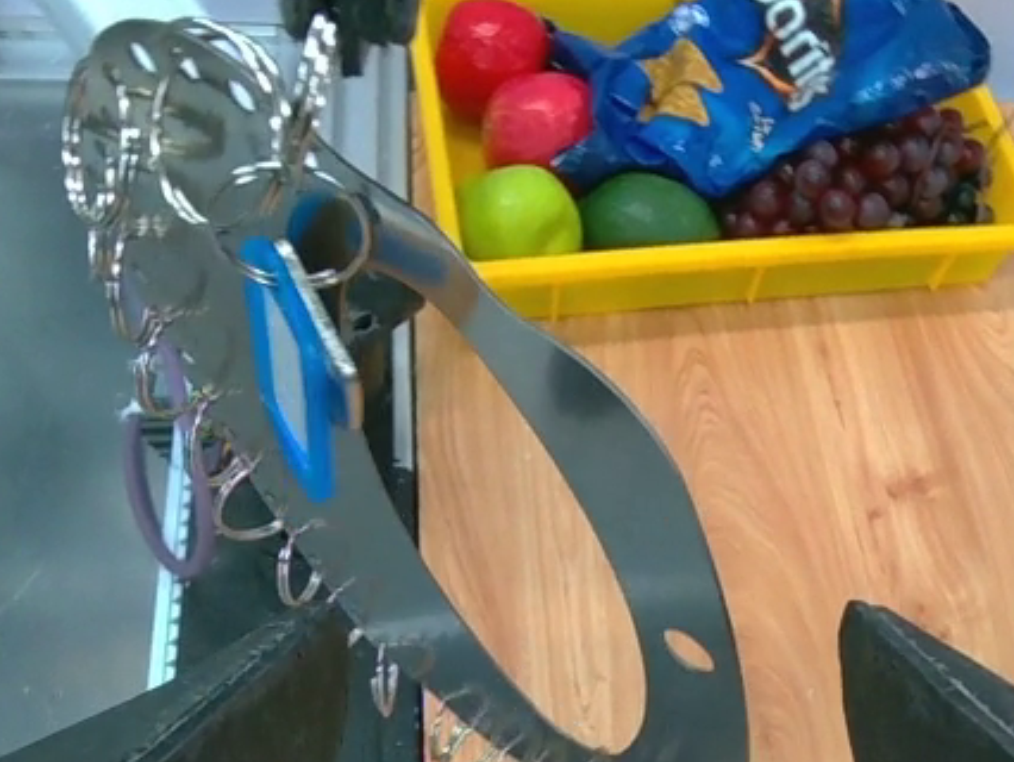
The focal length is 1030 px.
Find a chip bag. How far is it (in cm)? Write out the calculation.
Position in the image: (824, 41)
Edges: (593, 125), (966, 16)
Size in pixels = √((966 - 593)² + (125 - 16)²) = 389 px
Real size ≈ 22.4 cm
Distance from the camera = focal length · real size / size in pixels = 1030 · 22.4 / 389 = 59.3 cm
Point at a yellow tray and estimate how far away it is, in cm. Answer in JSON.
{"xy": [601, 5], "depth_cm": 69.6}
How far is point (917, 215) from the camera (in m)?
0.621
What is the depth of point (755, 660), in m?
0.536
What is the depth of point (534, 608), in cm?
53.6
